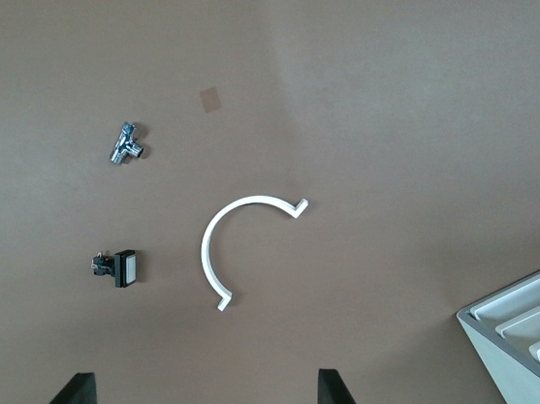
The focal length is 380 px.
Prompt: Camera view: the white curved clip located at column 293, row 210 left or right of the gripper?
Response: Right.

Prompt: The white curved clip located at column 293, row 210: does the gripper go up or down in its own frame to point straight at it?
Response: Up.

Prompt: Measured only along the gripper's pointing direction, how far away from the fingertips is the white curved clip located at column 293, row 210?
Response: 35.3 centimetres.

